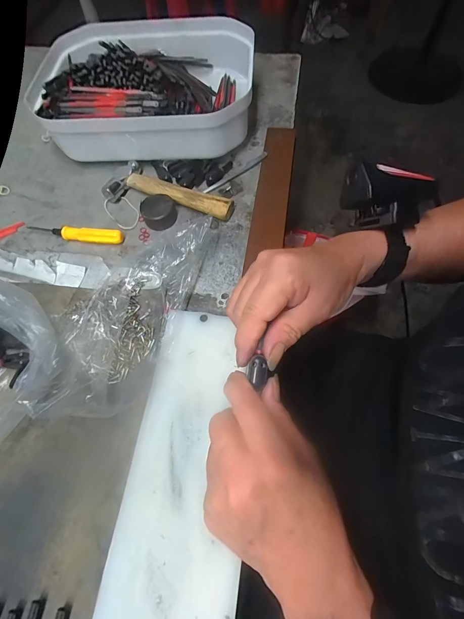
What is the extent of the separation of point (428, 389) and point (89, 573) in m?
0.27

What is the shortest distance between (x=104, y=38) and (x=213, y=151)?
0.25 meters

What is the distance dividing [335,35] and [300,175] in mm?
1269

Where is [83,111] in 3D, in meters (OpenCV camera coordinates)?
(-0.182, -0.243, 0.380)

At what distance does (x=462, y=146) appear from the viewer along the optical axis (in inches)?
51.84

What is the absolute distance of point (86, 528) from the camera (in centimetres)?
23.5

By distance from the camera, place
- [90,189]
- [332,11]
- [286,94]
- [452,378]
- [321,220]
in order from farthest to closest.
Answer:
1. [332,11]
2. [321,220]
3. [286,94]
4. [90,189]
5. [452,378]

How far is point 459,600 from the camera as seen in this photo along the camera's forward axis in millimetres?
146

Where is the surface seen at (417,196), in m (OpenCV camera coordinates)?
(0.147, -0.089, 0.245)

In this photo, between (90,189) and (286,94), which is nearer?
(90,189)

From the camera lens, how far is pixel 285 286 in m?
0.20

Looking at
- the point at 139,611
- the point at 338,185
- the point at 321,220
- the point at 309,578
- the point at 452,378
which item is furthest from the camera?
the point at 338,185

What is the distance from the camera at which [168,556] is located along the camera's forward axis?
0.22 m

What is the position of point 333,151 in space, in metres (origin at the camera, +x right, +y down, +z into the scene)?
(0.464, -0.719, 1.412)

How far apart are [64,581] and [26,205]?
0.40 meters

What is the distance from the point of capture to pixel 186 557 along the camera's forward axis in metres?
0.22

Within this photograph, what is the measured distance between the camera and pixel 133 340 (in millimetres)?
294

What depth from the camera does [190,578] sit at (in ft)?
0.70

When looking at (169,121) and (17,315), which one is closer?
(17,315)

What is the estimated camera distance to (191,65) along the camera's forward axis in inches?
18.45

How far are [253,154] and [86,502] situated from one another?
1.371 feet

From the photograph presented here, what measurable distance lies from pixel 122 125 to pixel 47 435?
329 mm

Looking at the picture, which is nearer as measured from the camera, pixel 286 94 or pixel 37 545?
pixel 37 545
